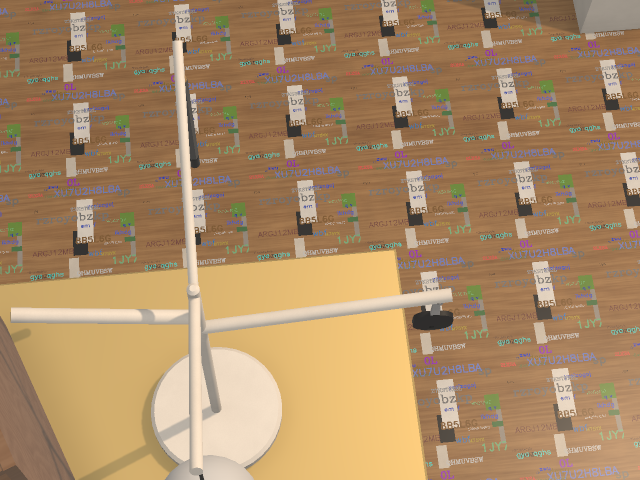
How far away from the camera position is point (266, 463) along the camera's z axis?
104.0 centimetres

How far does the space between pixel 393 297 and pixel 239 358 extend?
0.810 feet

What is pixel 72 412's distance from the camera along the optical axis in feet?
3.458

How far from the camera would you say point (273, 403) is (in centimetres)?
104.6

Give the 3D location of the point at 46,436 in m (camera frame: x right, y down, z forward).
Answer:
(-0.193, 0.139, 0.916)

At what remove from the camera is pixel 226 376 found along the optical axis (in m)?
1.054

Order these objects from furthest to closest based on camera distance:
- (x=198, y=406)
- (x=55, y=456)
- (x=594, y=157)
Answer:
(x=594, y=157) > (x=55, y=456) > (x=198, y=406)

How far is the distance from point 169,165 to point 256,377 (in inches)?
42.38

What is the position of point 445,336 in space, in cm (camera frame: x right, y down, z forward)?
(19.2, 14.7, 198.0)

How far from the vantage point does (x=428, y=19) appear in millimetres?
2208

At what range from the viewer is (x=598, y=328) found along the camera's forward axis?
198.9 centimetres

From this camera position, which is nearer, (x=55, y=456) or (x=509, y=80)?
(x=55, y=456)

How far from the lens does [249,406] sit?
3.426ft

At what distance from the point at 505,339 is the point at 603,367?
15.3cm

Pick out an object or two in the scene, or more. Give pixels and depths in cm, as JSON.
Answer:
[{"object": "key", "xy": [433, 319], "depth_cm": 88.7}]

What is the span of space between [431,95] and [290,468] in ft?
3.955

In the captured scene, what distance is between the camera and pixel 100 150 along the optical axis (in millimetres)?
2096

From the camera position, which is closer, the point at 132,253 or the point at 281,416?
the point at 281,416
